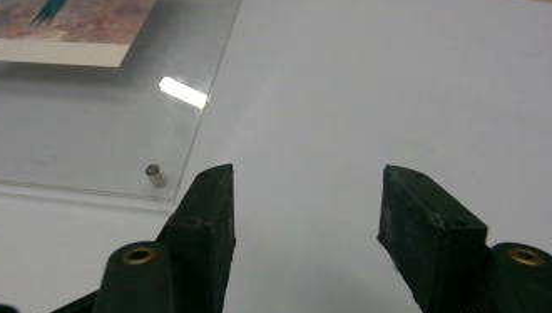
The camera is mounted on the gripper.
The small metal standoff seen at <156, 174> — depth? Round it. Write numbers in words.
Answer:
eight inches
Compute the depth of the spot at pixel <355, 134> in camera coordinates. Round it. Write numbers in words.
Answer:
nine inches
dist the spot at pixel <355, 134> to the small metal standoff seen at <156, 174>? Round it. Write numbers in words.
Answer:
five inches
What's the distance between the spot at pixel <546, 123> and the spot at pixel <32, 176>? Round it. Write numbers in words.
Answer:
twelve inches
